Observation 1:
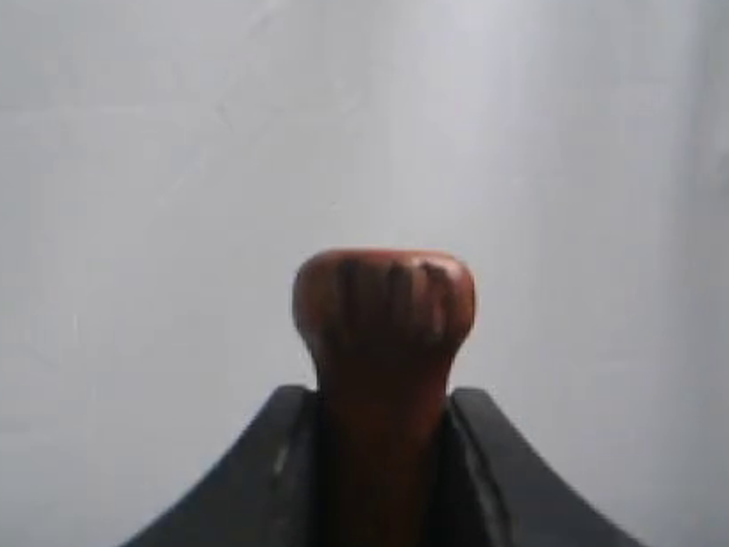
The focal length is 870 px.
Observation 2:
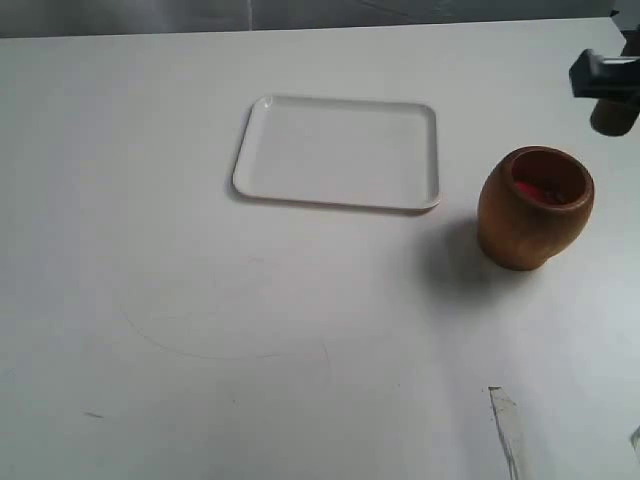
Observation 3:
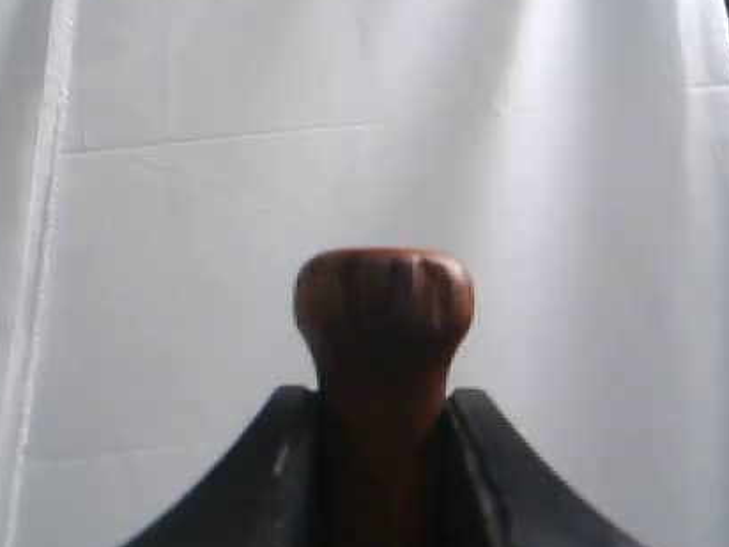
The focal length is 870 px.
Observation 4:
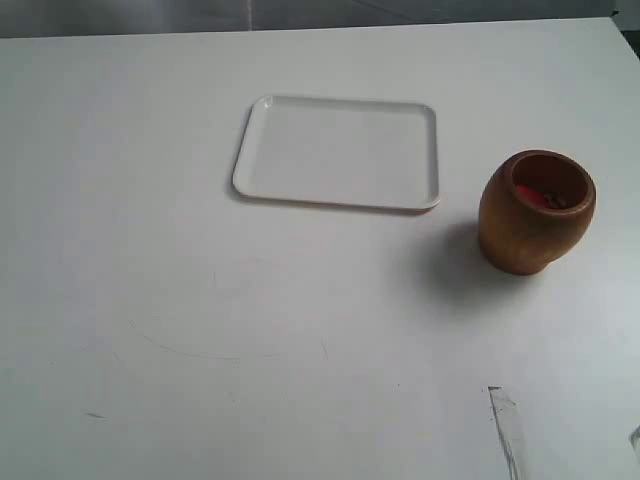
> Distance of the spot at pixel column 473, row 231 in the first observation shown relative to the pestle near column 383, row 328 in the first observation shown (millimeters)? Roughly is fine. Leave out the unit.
555
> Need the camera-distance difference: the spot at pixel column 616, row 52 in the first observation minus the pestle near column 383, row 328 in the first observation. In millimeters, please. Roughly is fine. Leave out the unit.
528
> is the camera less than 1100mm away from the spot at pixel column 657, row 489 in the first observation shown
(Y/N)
Y
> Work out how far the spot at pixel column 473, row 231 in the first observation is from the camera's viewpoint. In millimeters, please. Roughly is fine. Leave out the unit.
654
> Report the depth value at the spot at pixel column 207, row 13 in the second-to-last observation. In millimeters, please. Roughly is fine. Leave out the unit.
749
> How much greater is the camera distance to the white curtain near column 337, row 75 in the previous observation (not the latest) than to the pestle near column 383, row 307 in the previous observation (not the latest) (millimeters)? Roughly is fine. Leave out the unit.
631
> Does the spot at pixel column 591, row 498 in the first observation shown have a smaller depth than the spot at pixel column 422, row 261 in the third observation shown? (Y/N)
N
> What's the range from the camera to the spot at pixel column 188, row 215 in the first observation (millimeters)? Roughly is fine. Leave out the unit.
651
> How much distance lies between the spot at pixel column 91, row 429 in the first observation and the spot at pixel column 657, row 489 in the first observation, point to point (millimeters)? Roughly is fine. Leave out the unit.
436
